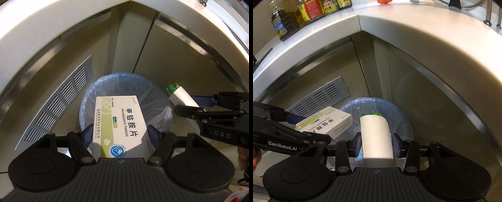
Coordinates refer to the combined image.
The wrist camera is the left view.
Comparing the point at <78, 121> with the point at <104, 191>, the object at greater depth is the point at <78, 121>.
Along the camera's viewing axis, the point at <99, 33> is nineteen centimetres out.
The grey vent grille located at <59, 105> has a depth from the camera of twenty centimetres.
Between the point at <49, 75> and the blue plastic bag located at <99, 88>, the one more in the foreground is the point at <49, 75>.
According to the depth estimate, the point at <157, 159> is six centimetres from the camera.
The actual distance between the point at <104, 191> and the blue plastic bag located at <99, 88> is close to twenty-nine centimetres.
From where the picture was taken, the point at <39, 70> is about eleven centimetres away.
